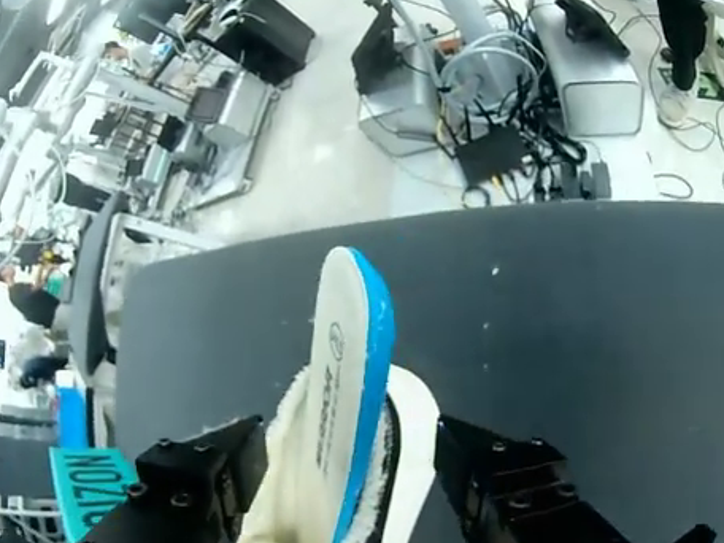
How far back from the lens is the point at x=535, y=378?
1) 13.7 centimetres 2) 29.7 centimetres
1
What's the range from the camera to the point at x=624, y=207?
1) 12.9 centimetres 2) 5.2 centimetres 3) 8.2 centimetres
1
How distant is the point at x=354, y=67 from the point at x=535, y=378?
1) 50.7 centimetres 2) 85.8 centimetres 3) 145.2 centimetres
2
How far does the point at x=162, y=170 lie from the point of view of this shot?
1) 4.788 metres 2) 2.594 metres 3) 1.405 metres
2
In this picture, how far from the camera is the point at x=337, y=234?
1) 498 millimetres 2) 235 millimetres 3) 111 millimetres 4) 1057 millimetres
2
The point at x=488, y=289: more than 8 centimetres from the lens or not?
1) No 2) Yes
2
